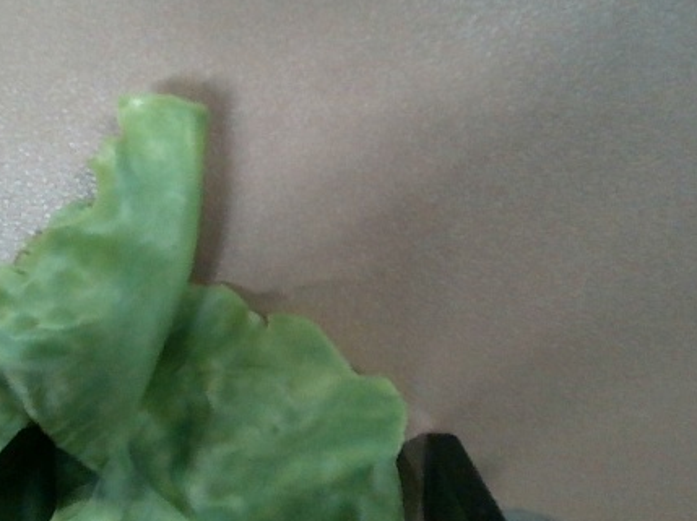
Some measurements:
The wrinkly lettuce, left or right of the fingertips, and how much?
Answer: Left by 0.1 centimetres.
